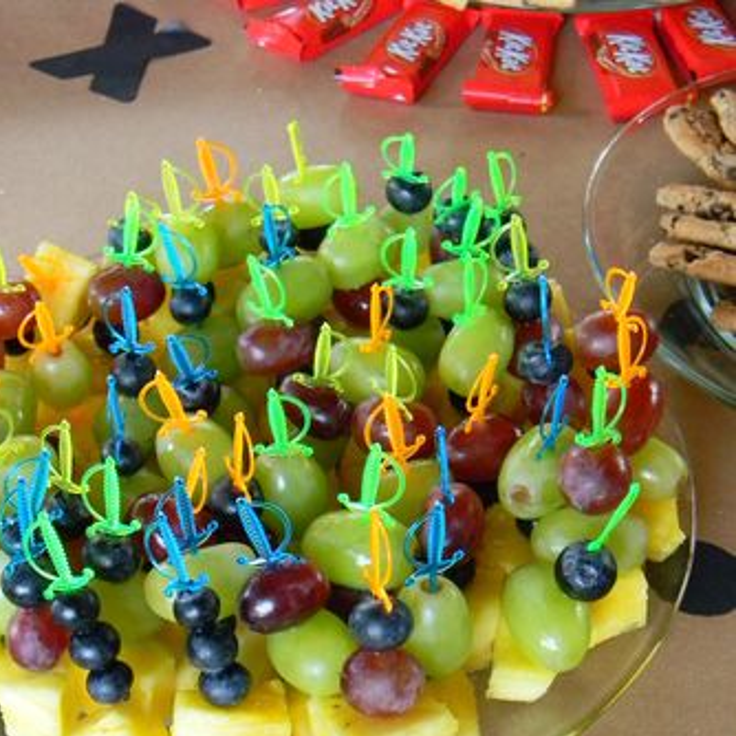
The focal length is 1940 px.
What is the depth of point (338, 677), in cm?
46.1
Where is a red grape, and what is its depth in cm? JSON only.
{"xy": [283, 596], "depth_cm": 45.1}
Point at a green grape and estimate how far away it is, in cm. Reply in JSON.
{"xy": [589, 529], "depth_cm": 47.7}
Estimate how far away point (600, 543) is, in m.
0.467
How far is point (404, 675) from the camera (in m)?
0.454
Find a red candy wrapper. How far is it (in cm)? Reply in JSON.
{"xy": [626, 60], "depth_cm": 71.4}
